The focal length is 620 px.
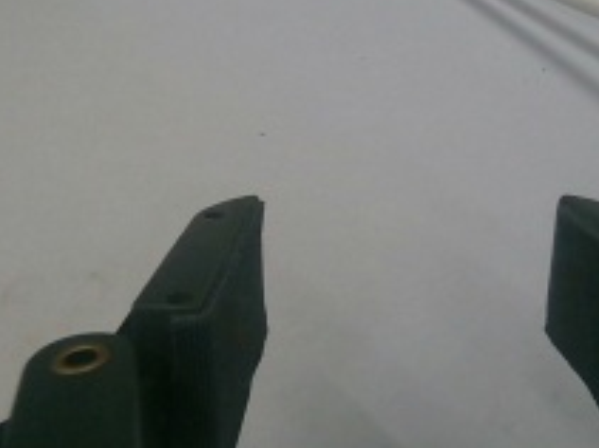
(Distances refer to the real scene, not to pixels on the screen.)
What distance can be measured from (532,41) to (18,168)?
0.622ft

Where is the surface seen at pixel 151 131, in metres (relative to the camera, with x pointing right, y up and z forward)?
(-0.049, 0.031, 0.210)

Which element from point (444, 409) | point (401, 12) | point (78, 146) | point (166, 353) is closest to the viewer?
point (166, 353)

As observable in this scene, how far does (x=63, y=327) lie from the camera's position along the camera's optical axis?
163 millimetres

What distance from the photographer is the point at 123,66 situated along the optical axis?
0.233 m

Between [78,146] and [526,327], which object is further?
[78,146]

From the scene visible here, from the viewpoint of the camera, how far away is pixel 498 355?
0.150 meters

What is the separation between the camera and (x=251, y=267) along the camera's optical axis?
0.088 metres

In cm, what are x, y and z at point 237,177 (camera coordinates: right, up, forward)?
(-1.9, 1.5, 19.4)

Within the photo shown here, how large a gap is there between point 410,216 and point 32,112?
0.447 ft

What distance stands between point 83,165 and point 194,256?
0.134 metres

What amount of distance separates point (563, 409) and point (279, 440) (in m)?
0.066

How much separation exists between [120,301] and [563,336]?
114mm

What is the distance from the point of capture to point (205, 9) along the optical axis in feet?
0.838

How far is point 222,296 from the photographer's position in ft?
0.240

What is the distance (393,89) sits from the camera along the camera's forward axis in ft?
0.711

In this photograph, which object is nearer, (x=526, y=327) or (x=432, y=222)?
(x=526, y=327)

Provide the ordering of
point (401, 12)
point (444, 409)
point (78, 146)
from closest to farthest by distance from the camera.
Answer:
point (444, 409)
point (78, 146)
point (401, 12)

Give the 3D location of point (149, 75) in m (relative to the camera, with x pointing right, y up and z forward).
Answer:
(-0.055, 0.055, 0.229)

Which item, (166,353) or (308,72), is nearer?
(166,353)

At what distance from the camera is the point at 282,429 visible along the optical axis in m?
0.143

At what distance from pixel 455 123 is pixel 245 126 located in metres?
0.071

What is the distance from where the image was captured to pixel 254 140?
20.4 cm
